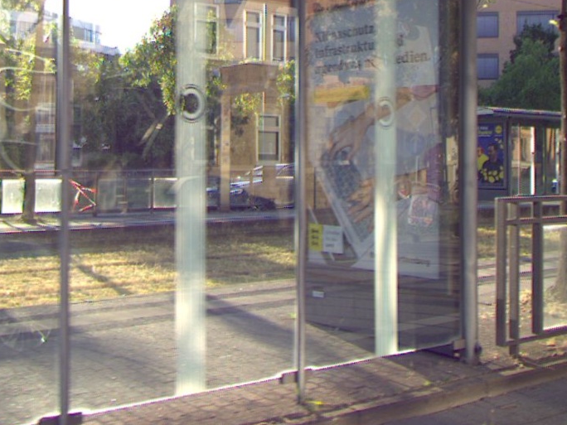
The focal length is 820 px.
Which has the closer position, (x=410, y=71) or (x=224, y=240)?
(x=410, y=71)

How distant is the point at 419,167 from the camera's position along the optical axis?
517 centimetres

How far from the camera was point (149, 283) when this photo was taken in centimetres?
930

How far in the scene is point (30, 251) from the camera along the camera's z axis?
11.6 metres

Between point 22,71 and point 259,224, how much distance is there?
5.37 metres

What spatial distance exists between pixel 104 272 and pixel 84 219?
13.2ft

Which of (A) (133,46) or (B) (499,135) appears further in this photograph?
(A) (133,46)

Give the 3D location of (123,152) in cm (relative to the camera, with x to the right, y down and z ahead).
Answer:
(-857, -303, 4297)

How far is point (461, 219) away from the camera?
5.00 m

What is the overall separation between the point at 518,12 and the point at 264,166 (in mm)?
59626

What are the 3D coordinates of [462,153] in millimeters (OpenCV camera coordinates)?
(1046, -344, 5013)

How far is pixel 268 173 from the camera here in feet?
64.9

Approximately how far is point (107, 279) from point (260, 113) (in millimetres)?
10876

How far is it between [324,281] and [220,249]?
670 centimetres

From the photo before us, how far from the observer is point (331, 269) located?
5791 millimetres

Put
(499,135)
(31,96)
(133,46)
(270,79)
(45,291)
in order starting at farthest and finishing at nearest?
(133,46), (499,135), (270,79), (31,96), (45,291)

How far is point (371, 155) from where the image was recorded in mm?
4573

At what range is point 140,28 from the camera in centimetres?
3154

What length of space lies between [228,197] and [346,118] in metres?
16.7

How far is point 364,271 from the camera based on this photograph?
5.53 meters

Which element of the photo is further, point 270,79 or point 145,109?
point 145,109

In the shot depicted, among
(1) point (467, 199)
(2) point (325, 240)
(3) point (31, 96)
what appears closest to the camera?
(1) point (467, 199)

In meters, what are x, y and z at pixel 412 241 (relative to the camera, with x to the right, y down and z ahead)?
(0.78, 0.17, 5.26)
